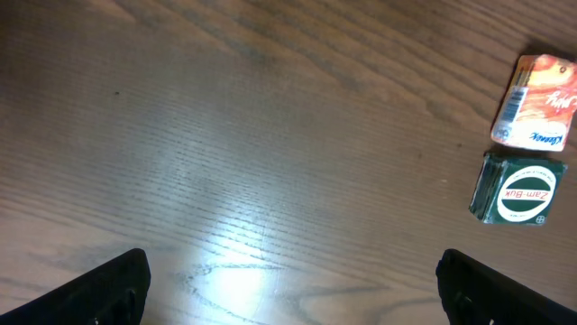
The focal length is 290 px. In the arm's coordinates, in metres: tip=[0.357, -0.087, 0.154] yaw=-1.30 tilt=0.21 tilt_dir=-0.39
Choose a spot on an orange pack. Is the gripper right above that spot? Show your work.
Orange pack: pixel (532, 125)
Where the gripper would land: (264, 147)
Error right in the image ≈ 0.220 m
Error up in the image ≈ 0.021 m
Image right, in the arm's axes = (cos(yaw), sin(yaw)) = (cos(-1.30), sin(-1.30)) = (0.267, -0.964)
Image up, in the arm's axes = (-sin(yaw), cos(yaw)) = (0.964, 0.267)
Move = error right × image right + error up × image up = 0.220 × (0.267, -0.964) + 0.021 × (0.964, 0.267) = (0.079, -0.206) m
Target = tip + move = (0.357, -0.087) + (0.079, -0.206) = (0.436, -0.293) m
Length of the move = √(0.079² + (-0.206)²) = 0.221 m
Lined up (within 0.02 m)? 0.221 ≥ 0.02, so no
